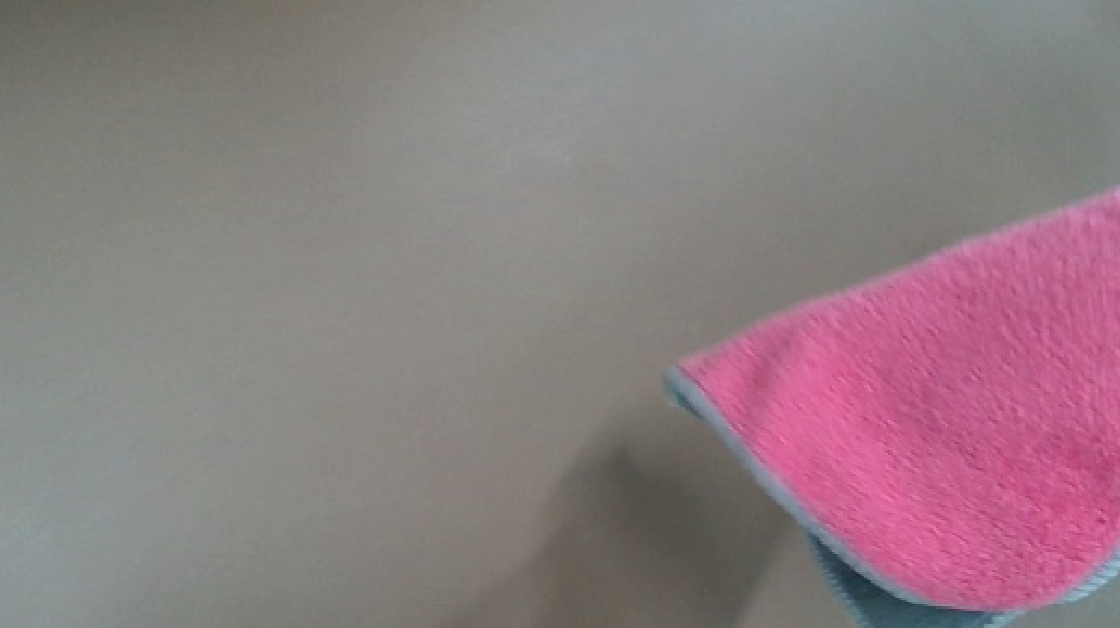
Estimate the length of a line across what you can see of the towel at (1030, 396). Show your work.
Actual size ≈ 13.3 cm
Edge pixels: (957, 246), (1116, 573)
Size in the image = √((1116 − 957)² + (573 − 246)²) = 364 px
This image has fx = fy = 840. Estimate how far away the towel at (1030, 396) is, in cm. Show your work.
Distance = focal length × actual size ÷ size in the image = 840 × 13.3 ÷ 364 = 30.7 cm
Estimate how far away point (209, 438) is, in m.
0.333
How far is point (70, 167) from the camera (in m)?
0.337
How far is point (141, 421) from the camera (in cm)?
32.2
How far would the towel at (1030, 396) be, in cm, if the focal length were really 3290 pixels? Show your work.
Distance = focal length × actual size ÷ size in the image = 3290 × 13.3 ÷ 364 = 120.2 cm
